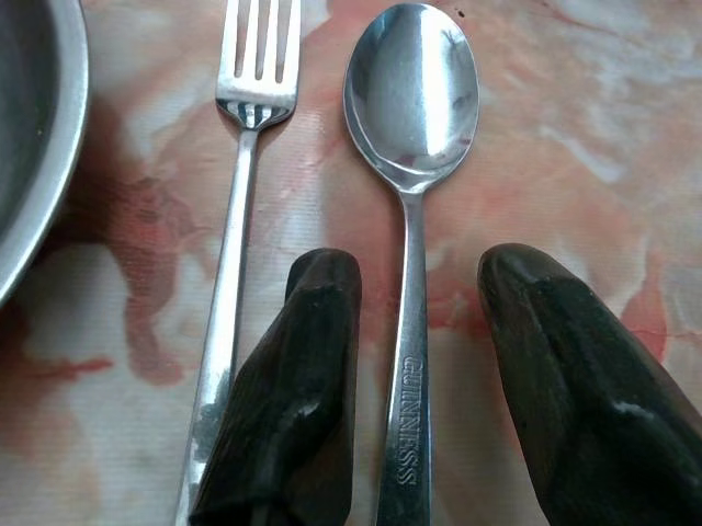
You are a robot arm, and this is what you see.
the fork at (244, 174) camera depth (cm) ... 10.9
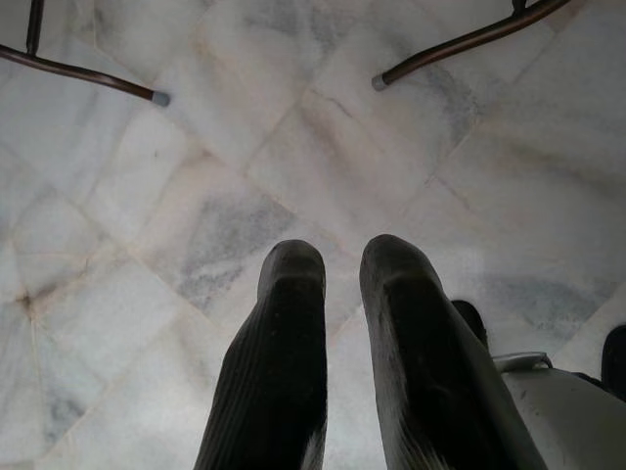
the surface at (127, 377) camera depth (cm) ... 70.8
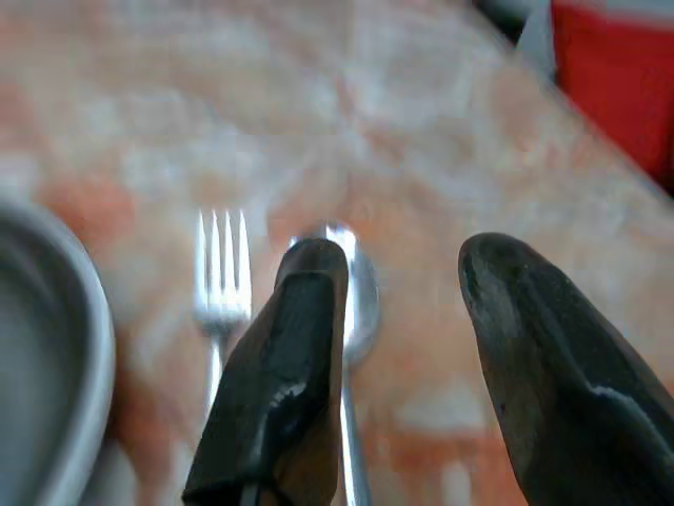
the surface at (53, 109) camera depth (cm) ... 21.0
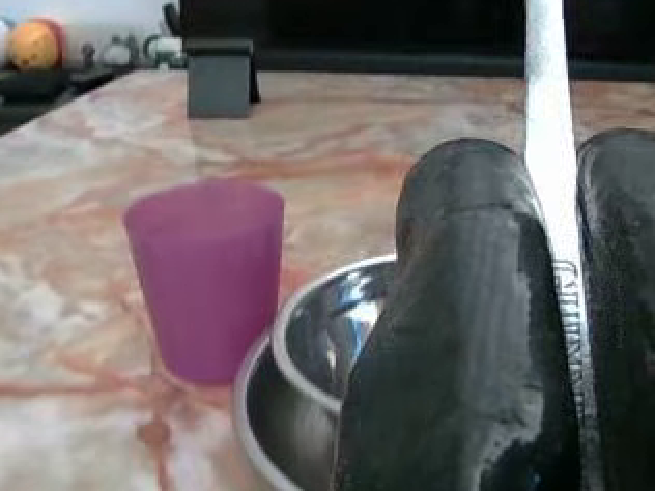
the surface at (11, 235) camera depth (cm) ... 54.4
